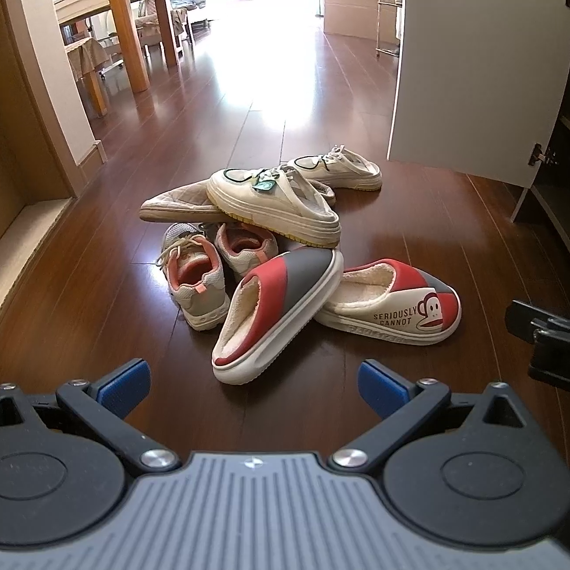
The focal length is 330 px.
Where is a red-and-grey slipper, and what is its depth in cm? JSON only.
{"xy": [278, 297], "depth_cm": 42.2}
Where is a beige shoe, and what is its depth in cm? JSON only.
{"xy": [188, 202], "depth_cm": 56.3}
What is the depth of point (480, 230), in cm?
64.0
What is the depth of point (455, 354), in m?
0.47
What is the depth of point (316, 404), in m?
0.45
